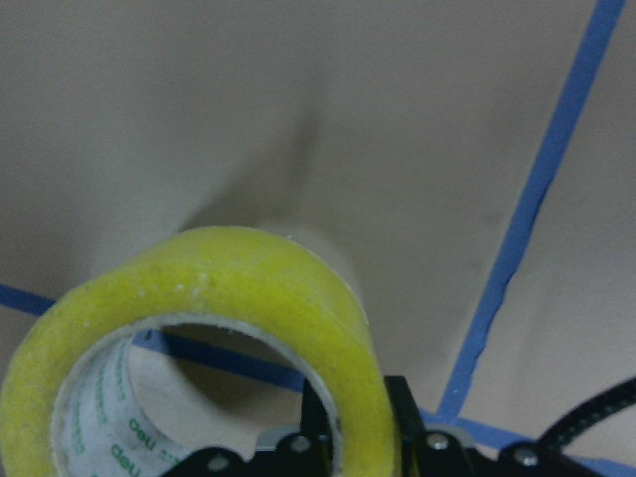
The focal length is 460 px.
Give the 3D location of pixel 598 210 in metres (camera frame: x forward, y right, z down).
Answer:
(0.185, 0.112, -0.012)

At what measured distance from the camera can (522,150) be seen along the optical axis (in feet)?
0.60

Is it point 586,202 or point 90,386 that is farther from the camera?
point 586,202

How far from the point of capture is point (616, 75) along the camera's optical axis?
0.17 m

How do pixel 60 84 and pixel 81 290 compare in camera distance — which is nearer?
pixel 81 290

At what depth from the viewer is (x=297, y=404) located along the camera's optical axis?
0.21 metres

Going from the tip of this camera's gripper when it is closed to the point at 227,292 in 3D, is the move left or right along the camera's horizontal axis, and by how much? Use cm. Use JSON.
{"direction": "left", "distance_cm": 3.6}

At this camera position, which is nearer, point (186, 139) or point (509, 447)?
point (509, 447)

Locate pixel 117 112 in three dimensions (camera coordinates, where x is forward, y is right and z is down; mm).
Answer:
(193, -84, -53)

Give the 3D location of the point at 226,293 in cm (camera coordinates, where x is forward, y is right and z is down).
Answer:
(11.7, -2.4, 1.4)

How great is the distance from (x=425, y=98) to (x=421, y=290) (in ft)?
0.26

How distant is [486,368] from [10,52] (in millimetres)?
243

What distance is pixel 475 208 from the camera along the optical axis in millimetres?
188

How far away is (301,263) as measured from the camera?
0.16 meters

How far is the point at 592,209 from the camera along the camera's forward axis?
0.18m

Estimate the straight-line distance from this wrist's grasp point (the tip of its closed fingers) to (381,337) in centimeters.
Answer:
4.6

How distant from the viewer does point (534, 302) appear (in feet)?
0.64

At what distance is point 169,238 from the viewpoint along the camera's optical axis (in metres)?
0.19

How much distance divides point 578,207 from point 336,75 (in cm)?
11.1

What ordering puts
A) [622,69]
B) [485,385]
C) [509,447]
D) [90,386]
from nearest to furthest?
[509,447]
[90,386]
[622,69]
[485,385]

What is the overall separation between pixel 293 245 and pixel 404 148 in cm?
5.9

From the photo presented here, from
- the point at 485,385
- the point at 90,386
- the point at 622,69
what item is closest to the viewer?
the point at 90,386

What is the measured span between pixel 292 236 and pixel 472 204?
75 mm

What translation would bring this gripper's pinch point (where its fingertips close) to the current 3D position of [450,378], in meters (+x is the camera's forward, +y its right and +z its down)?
(0.044, 0.046, 0.003)

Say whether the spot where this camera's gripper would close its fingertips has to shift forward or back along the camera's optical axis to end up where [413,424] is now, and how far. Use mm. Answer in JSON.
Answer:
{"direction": "back", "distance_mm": 36}

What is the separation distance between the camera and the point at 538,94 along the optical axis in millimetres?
179

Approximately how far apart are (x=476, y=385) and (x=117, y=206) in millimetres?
176
